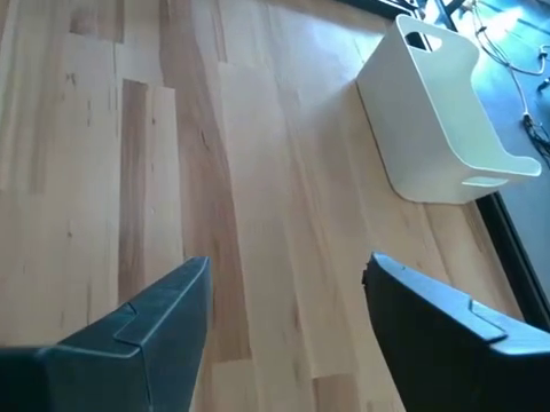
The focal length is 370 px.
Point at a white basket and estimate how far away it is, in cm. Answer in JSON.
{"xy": [449, 164], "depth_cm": 33.8}
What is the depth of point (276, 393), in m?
0.251
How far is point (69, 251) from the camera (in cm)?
23.5
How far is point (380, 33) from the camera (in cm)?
53.4
